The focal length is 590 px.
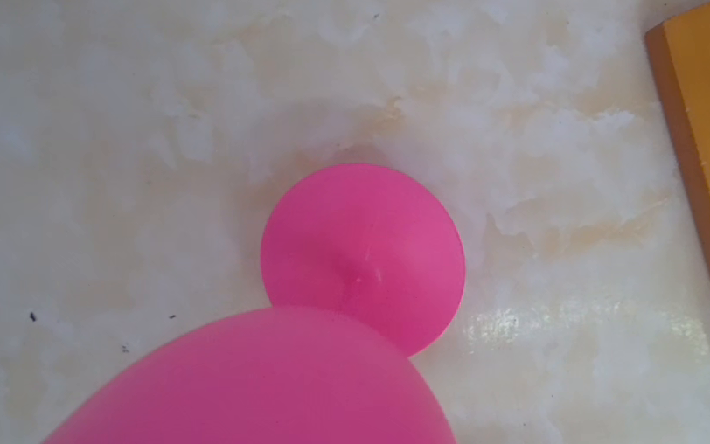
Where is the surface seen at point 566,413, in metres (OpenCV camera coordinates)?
(0.093, 0.079, 0.239)

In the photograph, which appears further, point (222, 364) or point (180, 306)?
point (180, 306)

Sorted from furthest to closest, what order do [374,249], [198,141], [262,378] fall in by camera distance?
[198,141] > [374,249] > [262,378]

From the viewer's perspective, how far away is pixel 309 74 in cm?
24.4

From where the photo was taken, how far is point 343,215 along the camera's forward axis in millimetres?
219

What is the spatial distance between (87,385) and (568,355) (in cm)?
19.8

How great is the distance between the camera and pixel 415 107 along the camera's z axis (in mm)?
240

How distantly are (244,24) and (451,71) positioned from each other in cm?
7.9

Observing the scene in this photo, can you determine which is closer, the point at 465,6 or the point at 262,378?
the point at 262,378

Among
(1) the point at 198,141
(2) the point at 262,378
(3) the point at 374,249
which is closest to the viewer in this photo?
(2) the point at 262,378

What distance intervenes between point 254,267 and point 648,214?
0.541 ft

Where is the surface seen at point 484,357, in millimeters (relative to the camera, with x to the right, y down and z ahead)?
(56, 55, 241)

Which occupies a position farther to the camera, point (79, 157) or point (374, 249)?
point (79, 157)

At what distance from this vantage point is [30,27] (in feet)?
0.829

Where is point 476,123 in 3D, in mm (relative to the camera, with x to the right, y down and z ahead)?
(50, -36, 238)

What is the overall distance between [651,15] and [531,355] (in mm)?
140

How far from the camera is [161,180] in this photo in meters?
0.251

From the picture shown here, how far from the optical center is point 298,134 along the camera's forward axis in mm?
245

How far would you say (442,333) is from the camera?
0.220 m

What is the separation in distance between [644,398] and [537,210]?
9.3 centimetres

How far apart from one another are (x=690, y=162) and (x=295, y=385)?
197 mm

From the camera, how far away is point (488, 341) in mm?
241

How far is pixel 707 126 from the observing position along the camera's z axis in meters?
0.210
